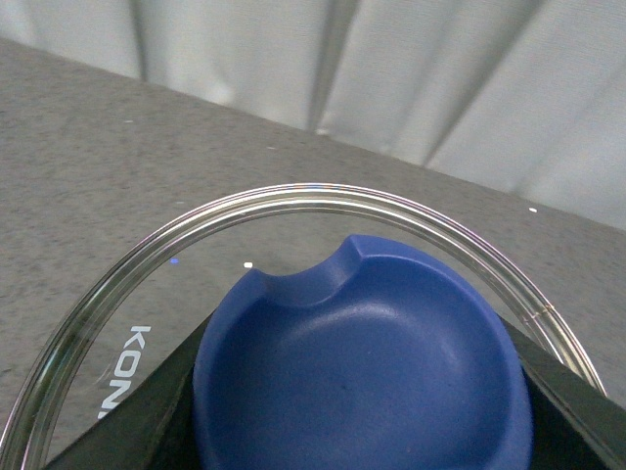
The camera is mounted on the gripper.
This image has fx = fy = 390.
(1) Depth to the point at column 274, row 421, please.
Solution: 73 mm
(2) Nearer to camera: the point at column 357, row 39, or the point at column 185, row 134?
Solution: the point at column 357, row 39
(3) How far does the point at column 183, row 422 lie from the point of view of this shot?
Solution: 66 mm
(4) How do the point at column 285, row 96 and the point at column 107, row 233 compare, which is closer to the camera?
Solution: the point at column 107, row 233
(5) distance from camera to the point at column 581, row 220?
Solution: 432 mm
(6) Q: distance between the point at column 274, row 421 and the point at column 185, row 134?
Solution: 352 mm
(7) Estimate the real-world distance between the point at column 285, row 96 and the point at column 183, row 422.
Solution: 368 mm
